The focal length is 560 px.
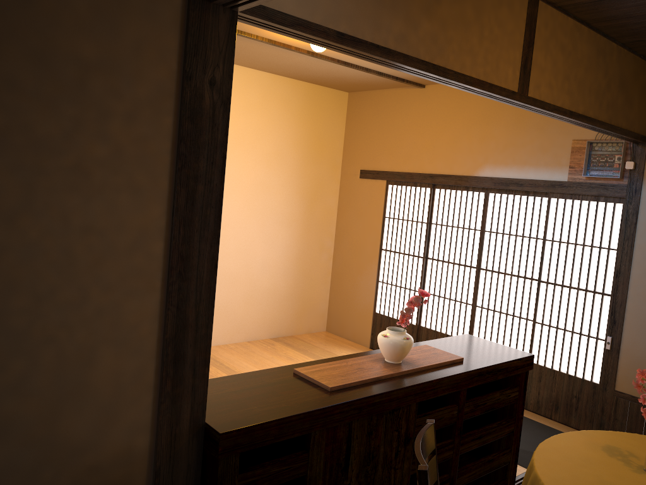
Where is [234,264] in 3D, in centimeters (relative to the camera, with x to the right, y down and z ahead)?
(-99, 43, 624)

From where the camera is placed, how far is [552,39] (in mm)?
3319

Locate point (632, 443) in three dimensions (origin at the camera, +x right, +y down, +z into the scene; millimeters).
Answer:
(1602, 1124, 2895)

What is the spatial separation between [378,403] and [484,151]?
3654 mm

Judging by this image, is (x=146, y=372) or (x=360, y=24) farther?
(x=360, y=24)

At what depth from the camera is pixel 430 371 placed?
2880mm

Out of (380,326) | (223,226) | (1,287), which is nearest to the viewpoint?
(1,287)

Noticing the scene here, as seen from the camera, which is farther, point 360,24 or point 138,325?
point 360,24

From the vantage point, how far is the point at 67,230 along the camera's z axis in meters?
1.67

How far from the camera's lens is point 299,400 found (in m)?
2.34

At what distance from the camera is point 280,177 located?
6.51 meters

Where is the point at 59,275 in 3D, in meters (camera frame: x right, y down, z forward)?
(-0.79, 0.15, 1.67)

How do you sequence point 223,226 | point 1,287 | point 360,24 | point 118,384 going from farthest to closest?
point 223,226 → point 360,24 → point 118,384 → point 1,287

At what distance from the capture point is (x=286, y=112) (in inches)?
254

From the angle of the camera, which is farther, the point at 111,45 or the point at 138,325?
the point at 138,325

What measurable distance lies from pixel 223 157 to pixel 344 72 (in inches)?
163

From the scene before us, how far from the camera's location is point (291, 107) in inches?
256

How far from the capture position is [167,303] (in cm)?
189

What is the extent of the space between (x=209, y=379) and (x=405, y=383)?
92cm

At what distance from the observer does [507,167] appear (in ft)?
17.5

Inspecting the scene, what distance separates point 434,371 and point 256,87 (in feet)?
13.7

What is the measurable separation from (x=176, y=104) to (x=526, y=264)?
4200 mm

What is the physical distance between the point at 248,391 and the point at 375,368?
2.32 ft
